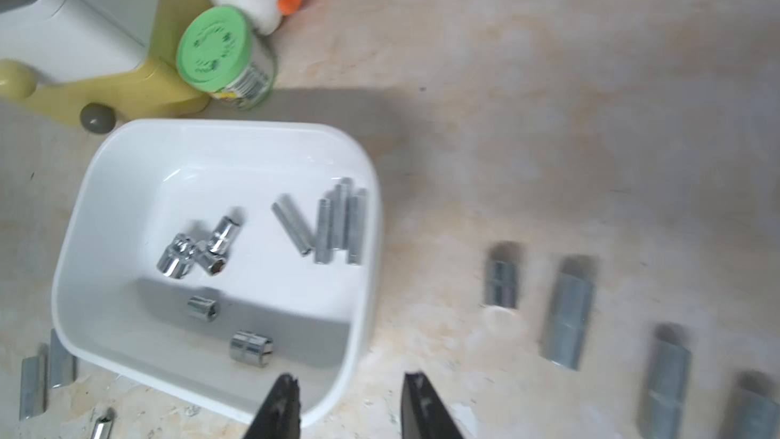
[INFO] the green-lidded jar height off gripper centerline, wrist view: 2 inches up
[INFO] lateral correction for the stubby chrome socket near (x=176, y=260): Left
[INFO] the green-lidded jar distance from lens: 11 inches
[INFO] required lateral move for the green-lidded jar: Left
[INFO] gripper advance to level with the stubby chrome socket near (x=176, y=260): 7 inches
